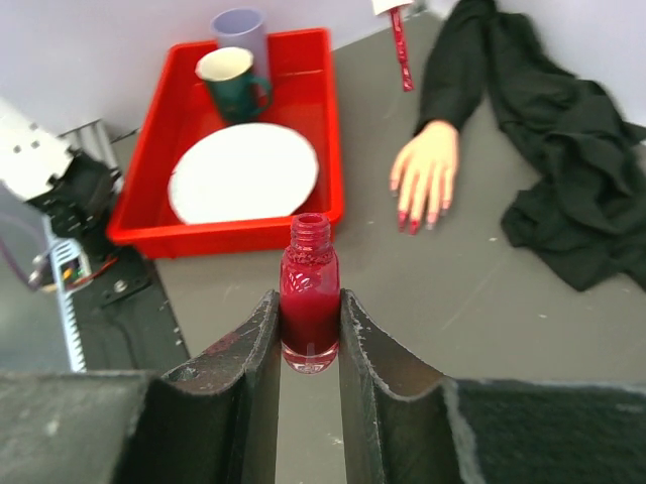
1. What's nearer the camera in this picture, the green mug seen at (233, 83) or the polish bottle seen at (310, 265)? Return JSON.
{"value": "polish bottle"}
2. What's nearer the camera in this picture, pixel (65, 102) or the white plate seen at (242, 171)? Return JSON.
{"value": "white plate seen at (242, 171)"}
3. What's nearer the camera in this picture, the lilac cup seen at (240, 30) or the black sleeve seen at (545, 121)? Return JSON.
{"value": "black sleeve"}
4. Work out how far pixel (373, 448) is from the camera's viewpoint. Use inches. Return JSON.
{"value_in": 2.6}
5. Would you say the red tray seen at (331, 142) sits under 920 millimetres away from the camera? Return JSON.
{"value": true}
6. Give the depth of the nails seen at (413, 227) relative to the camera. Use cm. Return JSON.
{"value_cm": 52.7}
